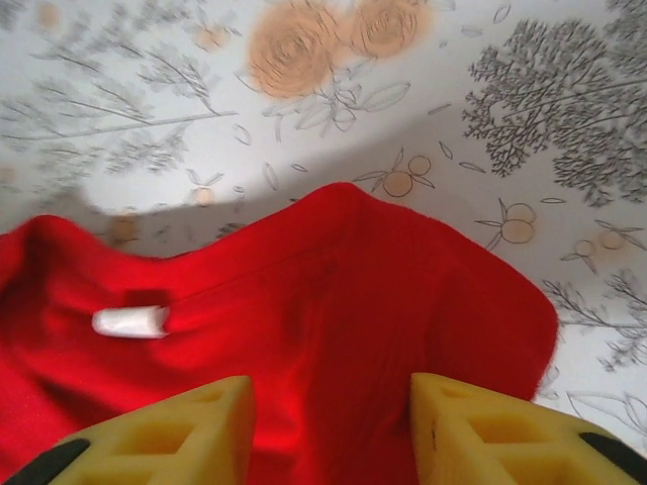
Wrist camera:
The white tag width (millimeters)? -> About 11 millimeters.
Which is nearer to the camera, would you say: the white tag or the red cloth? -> The red cloth.
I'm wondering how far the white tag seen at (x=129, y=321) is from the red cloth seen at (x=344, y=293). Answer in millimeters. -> Best guess: 79 millimeters.
